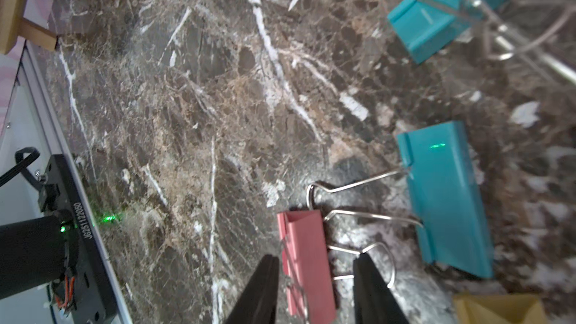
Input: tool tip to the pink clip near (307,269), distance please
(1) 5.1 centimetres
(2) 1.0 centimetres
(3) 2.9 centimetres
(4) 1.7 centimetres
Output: 3
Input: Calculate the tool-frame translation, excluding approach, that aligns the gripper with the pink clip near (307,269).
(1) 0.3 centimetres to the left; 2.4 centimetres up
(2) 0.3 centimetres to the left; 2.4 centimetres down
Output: 2
